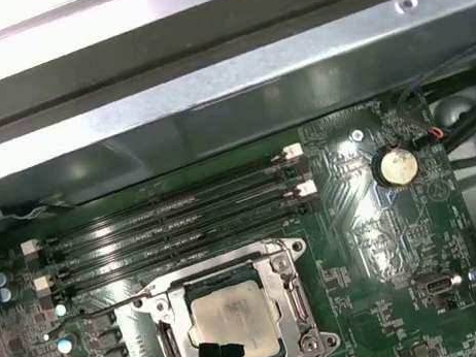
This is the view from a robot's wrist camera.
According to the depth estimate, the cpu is 21.9 cm from the camera.
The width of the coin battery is 2.4 cm.
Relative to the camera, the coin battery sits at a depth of 22.0 cm.
